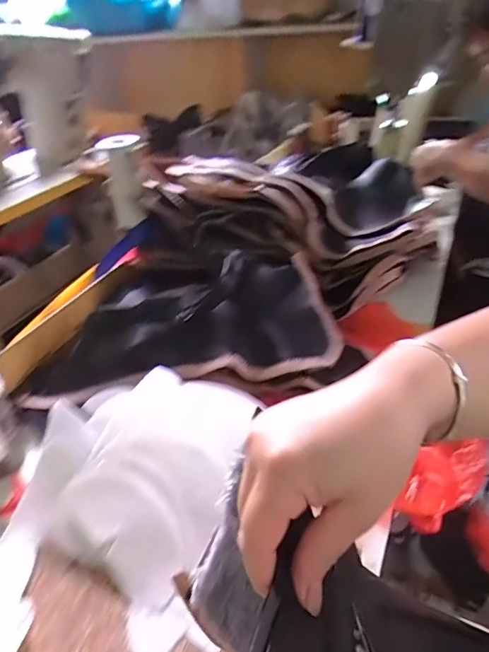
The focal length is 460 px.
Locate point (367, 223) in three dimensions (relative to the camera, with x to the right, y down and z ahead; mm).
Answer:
(242, -201, 896)

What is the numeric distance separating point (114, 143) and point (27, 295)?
53.82 inches

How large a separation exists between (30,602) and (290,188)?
0.659m

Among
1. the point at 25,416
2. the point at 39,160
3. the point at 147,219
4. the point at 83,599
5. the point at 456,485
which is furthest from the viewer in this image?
the point at 39,160

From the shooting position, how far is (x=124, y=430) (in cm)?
51.1

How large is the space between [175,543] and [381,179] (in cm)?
71.0

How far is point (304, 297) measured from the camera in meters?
0.690

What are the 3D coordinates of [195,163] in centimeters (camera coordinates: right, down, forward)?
(-9.3, -30.7, 86.1)

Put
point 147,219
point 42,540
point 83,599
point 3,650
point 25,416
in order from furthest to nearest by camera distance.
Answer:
point 147,219
point 25,416
point 42,540
point 83,599
point 3,650

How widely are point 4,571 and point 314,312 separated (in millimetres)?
491

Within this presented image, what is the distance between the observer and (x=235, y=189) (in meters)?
0.770

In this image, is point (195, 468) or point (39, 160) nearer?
point (195, 468)

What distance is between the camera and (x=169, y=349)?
25.38 inches

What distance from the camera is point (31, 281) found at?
197.2cm

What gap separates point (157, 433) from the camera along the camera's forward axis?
0.506m

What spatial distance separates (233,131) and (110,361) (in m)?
2.209

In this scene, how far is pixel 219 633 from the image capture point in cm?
31.0

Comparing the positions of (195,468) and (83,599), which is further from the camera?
(195,468)

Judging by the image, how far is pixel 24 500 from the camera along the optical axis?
1.547ft

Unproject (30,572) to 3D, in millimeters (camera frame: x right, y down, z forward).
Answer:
(-198, 228, 423)

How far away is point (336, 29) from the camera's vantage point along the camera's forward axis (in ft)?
6.306

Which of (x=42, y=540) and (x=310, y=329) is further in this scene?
(x=310, y=329)

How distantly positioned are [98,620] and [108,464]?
14.2 cm
